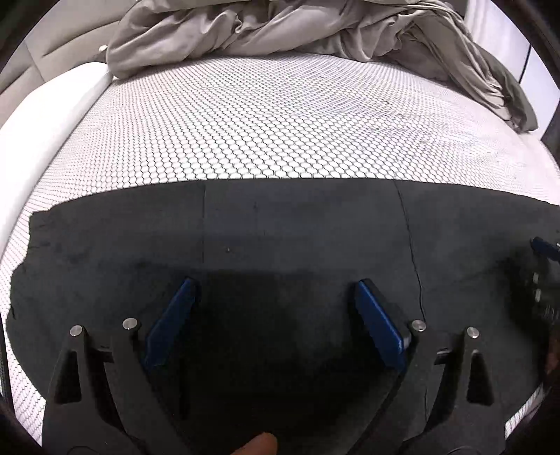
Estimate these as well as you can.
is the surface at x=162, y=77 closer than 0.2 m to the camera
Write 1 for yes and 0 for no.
0
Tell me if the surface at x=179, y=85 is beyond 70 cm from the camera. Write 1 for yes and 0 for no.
0
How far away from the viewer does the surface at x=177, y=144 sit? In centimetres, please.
~23.8 cm
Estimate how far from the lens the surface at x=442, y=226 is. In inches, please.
~7.3 in
